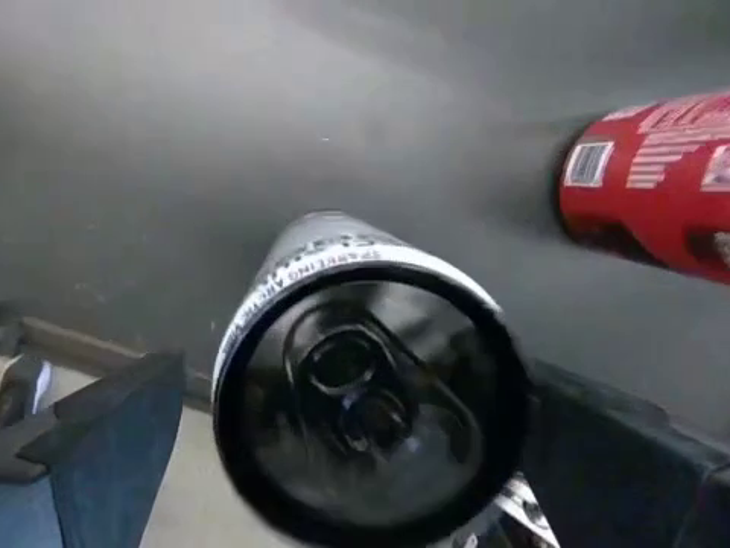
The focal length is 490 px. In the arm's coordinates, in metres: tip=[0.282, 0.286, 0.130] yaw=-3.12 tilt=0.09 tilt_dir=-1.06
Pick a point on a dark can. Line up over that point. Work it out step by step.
Dark can: pixel (368, 379)
Going straight down, the gripper lands at: (342, 359)
Gap right in the picture ≈ 0.003 m
Gap up in the picture ≈ 0.008 m, ignoring height (the point only appears below the landing spot because of the viewpoint)
Picture right, in the arm's axes = (cos(yaw), sin(yaw)) = (cos(-3.12), sin(-3.12)) = (-1.000, -0.022)
Picture up, in the arm's axes = (-sin(yaw), cos(yaw)) = (0.022, -1.000)
Move = gap right * picture right + gap up * picture up = 0.003 * (-1.000, -0.022) + 0.008 * (0.022, -1.000) = (-0.003, -0.008) m
Goal = tip + move = (0.282, 0.286) + (-0.003, -0.008) = (0.279, 0.278) m
Length of the move = sqrt((-0.003)^2 + (-0.008)^2) = 0.009 m
Lined up before the move (within 0.02 m)? 0.009 < 0.02, so yes
